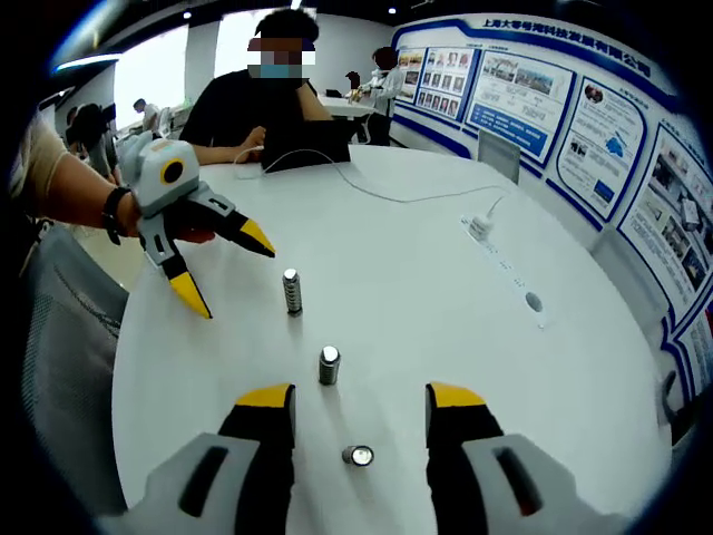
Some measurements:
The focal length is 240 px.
Measured from the camera, point <550, 182> is 1401 millimetres away.
Point <305, 225> and point <223, 174> differ in depth, and the closer of them is point <305, 225>.
A straight line from point <521, 372> to point <305, 225> would be 367 millimetres long.
Seen from the camera, point <443, 237> lies at a depth of 384 millimetres.
When point <382, 402> and point <521, 372> are compared by camera distance, the farther is point <521, 372>.
Point <382, 402> lies at a distance from point <550, 182> of about 2209 millimetres.
The distance between the lens and point <488, 123> is 1814 millimetres.
